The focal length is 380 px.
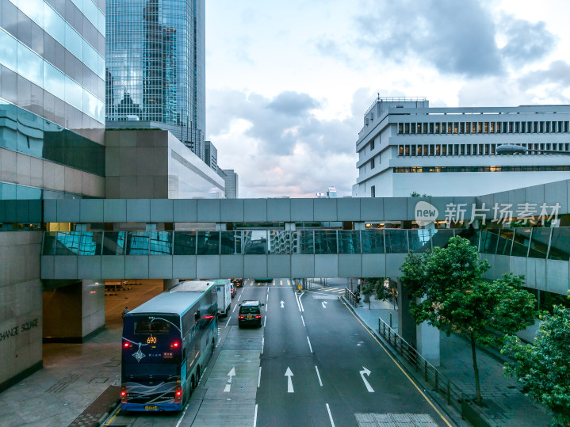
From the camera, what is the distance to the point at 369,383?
18.2 meters

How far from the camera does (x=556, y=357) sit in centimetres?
932

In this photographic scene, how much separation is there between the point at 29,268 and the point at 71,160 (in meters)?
7.24

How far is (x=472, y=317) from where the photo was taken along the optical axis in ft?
48.8

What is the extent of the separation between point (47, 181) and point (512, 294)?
23.0m

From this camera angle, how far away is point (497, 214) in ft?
67.0

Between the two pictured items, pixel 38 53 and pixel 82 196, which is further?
pixel 82 196

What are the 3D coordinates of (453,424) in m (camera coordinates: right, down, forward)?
(6.27, 7.85, 14.17)

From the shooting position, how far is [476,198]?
2220cm

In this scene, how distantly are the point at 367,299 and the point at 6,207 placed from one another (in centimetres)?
3157

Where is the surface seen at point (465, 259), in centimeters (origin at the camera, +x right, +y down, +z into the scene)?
(752, 192, 1588)

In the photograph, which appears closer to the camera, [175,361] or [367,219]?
[175,361]

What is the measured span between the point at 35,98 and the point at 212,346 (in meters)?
16.6

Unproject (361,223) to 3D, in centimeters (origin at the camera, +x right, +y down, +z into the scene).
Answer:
(447, 60, 2204)

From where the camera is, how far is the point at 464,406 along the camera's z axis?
14.8m

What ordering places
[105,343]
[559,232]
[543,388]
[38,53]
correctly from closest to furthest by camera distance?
[543,388]
[559,232]
[38,53]
[105,343]

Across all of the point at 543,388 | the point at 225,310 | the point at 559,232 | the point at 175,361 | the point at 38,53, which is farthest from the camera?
the point at 225,310

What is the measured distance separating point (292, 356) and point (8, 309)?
48.7 feet

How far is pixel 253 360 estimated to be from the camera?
21.3 meters

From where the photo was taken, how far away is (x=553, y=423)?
9108mm

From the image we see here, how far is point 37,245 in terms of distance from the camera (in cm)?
1977

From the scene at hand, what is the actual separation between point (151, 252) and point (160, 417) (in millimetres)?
8716

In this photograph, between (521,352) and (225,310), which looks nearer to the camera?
(521,352)
